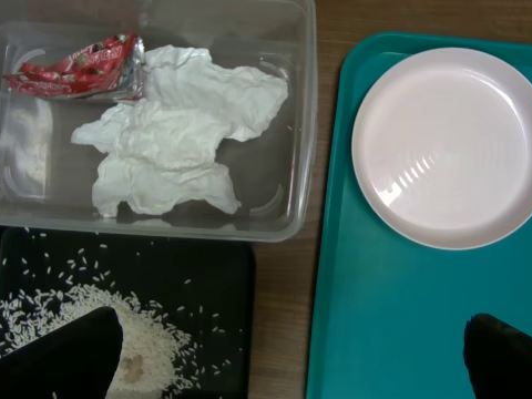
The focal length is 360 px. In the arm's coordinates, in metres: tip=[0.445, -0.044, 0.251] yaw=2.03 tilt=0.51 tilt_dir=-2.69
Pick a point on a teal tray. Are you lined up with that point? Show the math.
Teal tray: pixel (402, 289)
Spot straight below the gripper: (292, 249)
Offset right in the picture ≈ 0.106 m
Offset up in the picture ≈ -0.038 m
Picture right, in the arm's axes = (cos(yaw), sin(yaw)) = (cos(2.03), sin(2.03)) = (-0.443, 0.896)
Picture up, in the arm's axes = (-sin(yaw), cos(yaw)) = (-0.896, -0.443)
Move = offset right × picture right + offset up × picture up = 0.106 × (-0.443, 0.896) + (-0.038) × (-0.896, -0.443) = (-0.013, 0.112) m
Goal = tip + move = (0.445, -0.044) + (-0.013, 0.112) = (0.432, 0.068) m
Length of the move = √((-0.013)² + 0.112²) = 0.113 m
Lined up (within 0.02 m)? 0.113 ≥ 0.02, so no
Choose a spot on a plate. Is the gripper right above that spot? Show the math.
Plate: pixel (454, 132)
Spot straight below the gripper: (292, 249)
Offset right in the picture ≈ 0.156 m
Offset up in the picture ≈ 0.114 m
Picture right, in the arm's axes = (cos(yaw), sin(yaw)) = (cos(2.03), sin(2.03)) = (-0.443, 0.896)
Picture up, in the arm's axes = (-sin(yaw), cos(yaw)) = (-0.896, -0.443)
Move = offset right × picture right + offset up × picture up = 0.156 × (-0.443, 0.896) + 0.114 × (-0.896, -0.443) = (-0.171, 0.089) m
Goal = tip + move = (0.445, -0.044) + (-0.171, 0.089) = (0.274, 0.045) m
Length of the move = √((-0.171)² + 0.089²) = 0.193 m
Lined up (within 0.02 m)? 0.193 ≥ 0.02, so no
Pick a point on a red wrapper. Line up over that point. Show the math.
Red wrapper: pixel (98, 75)
Spot straight below the gripper: (292, 249)
Offset right in the picture ≈ -0.174 m
Offset up in the picture ≈ 0.155 m
Picture right, in the arm's axes = (cos(yaw), sin(yaw)) = (cos(2.03), sin(2.03)) = (-0.443, 0.896)
Picture up, in the arm's axes = (-sin(yaw), cos(yaw)) = (-0.896, -0.443)
Move = offset right × picture right + offset up × picture up = -0.174 × (-0.443, 0.896) + 0.155 × (-0.896, -0.443) = (-0.062, -0.225) m
Goal = tip + move = (0.445, -0.044) + (-0.062, -0.225) = (0.383, -0.269) m
Length of the move = √((-0.062)² + (-0.225)²) = 0.233 m
Lined up to begin with (within 0.02 m)? 0.233 ≥ 0.02, so no
